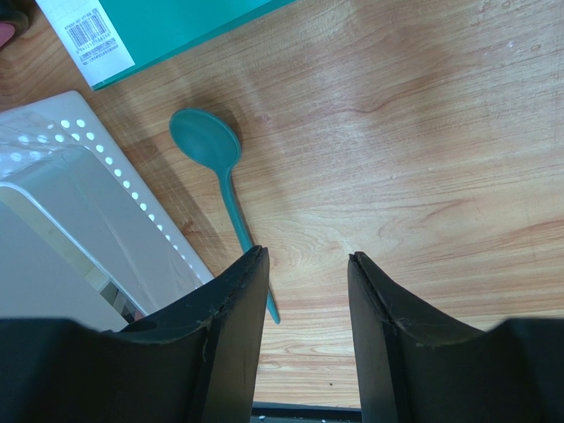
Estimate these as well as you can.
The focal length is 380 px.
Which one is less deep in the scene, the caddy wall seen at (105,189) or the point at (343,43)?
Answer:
point at (343,43)
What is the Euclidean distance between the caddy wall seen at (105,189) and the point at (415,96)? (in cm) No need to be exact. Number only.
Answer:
17
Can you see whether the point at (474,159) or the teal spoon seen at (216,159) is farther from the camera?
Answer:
teal spoon seen at (216,159)
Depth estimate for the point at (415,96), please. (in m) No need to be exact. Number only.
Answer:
0.18
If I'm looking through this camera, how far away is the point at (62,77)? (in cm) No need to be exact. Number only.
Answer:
25
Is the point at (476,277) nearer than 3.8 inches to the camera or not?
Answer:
No.
